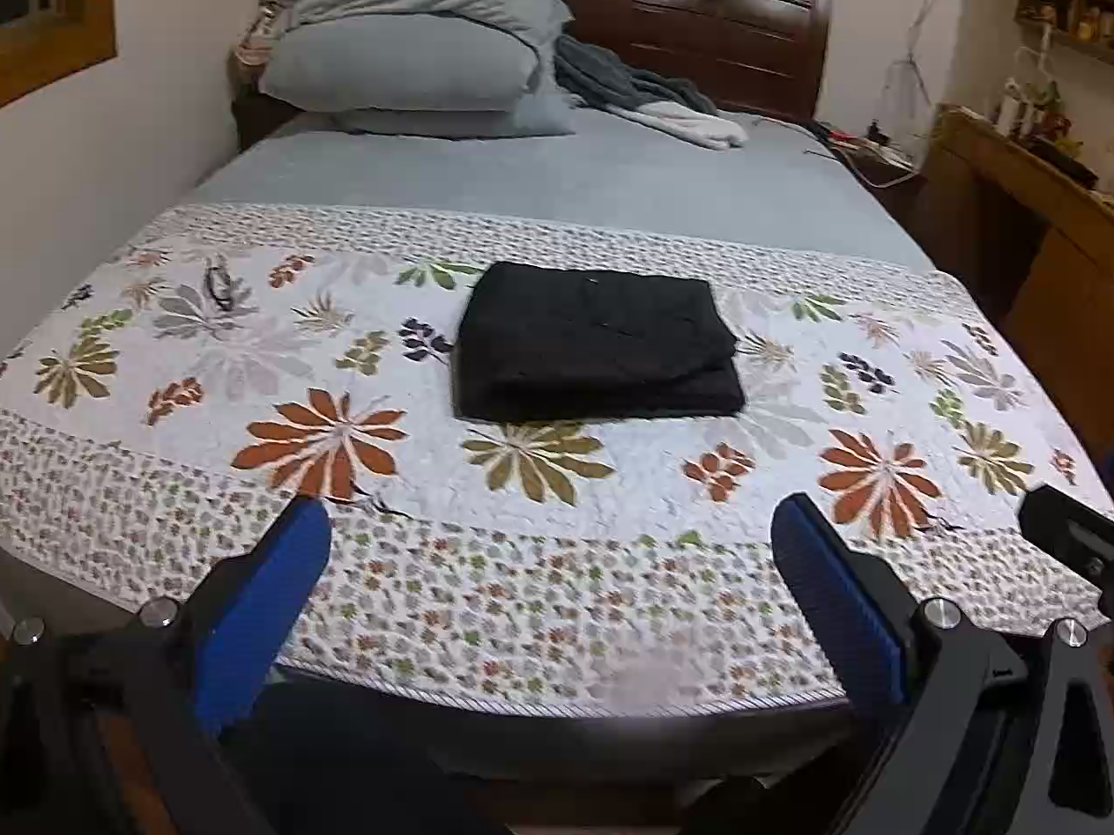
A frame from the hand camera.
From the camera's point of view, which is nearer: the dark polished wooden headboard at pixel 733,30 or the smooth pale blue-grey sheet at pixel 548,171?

The smooth pale blue-grey sheet

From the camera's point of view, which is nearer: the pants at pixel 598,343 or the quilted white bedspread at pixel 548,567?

The quilted white bedspread

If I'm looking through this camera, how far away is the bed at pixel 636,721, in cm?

Approximately 35.1 cm

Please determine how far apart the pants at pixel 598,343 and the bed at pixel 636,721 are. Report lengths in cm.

Approximately 39.5 cm

